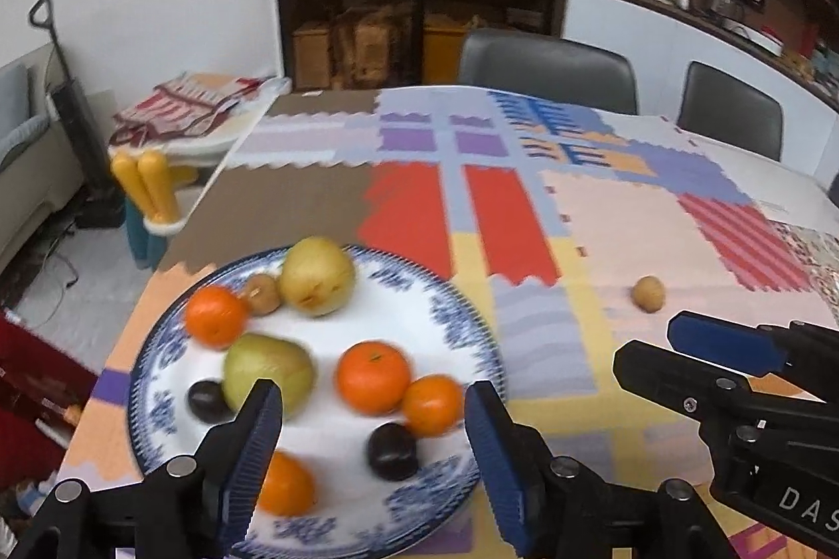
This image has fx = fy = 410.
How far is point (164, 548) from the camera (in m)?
0.052
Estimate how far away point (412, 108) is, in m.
0.538
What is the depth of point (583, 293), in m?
0.279
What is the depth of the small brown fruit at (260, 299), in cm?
26.4
